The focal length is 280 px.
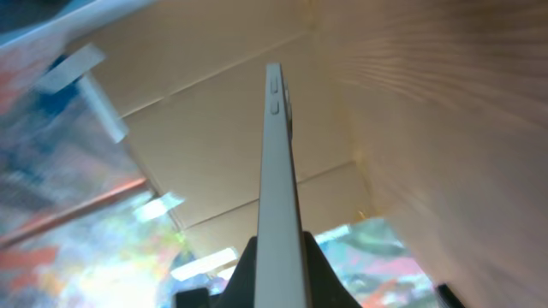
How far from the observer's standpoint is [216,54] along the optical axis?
28.11 inches

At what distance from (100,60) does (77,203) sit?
0.435 meters

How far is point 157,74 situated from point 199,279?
0.680m

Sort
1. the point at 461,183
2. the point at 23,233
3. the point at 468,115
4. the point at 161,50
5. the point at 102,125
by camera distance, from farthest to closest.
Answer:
the point at 23,233, the point at 102,125, the point at 161,50, the point at 461,183, the point at 468,115

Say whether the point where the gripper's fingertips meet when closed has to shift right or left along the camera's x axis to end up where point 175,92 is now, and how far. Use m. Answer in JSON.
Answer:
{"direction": "left", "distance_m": 0.257}

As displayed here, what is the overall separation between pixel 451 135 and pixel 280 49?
52.1cm

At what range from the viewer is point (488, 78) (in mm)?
209

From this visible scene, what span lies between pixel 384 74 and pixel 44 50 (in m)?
0.807

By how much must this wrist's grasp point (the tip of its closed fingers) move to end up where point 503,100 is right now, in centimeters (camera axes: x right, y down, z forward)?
(17.2, -7.4, 10.9)

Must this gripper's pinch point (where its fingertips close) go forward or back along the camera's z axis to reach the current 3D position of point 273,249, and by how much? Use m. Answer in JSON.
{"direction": "back", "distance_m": 0.029}

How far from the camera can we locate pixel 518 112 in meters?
0.195

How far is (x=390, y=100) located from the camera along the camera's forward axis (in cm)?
40.9

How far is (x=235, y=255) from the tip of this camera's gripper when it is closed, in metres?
0.891

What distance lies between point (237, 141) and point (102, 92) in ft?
1.248

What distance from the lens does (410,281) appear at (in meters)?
0.993

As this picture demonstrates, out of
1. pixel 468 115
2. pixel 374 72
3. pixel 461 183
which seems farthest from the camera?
pixel 374 72

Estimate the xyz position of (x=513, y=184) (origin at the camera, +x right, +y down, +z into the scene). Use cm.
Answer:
(20.3, 2.7, 23.1)

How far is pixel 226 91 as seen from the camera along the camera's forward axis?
0.747 meters

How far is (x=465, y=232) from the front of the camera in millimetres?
349

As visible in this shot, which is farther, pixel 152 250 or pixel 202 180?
pixel 152 250

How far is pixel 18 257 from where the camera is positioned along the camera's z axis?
88.2 cm

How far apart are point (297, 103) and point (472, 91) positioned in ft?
1.796

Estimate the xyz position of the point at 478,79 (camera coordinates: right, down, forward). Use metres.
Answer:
(0.165, -0.059, 0.219)

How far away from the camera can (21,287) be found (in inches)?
36.13

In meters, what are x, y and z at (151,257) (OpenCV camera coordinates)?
(-0.392, 0.346, 0.907)

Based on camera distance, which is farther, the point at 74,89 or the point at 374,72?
the point at 74,89
